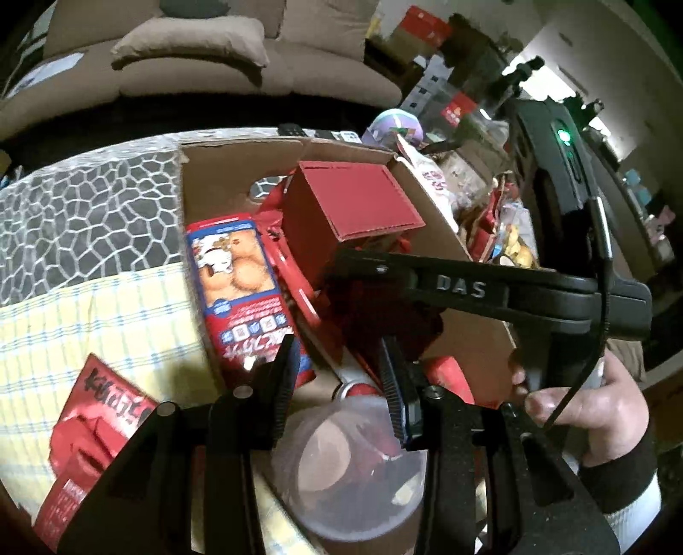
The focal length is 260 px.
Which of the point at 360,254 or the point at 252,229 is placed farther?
the point at 252,229

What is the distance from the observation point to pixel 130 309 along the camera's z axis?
0.210 m

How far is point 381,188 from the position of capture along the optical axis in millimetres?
280

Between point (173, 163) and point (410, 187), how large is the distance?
344 mm

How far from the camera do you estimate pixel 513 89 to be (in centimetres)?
180.7

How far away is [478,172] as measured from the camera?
0.522 m

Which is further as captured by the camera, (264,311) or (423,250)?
(423,250)

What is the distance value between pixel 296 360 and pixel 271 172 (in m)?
0.201

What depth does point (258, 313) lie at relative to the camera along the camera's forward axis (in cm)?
19.6

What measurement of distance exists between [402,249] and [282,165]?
0.505 feet

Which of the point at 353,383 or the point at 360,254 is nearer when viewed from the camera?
the point at 360,254

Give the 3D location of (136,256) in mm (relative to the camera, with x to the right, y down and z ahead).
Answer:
(-234, -22, 238)

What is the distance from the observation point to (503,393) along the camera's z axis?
0.237 metres

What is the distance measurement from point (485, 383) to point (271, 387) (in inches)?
10.79

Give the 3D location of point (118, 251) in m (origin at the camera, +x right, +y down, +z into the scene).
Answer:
(-0.259, -0.028, 0.227)

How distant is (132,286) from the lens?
0.725 feet

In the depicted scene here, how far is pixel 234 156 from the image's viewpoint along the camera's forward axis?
20.5 cm
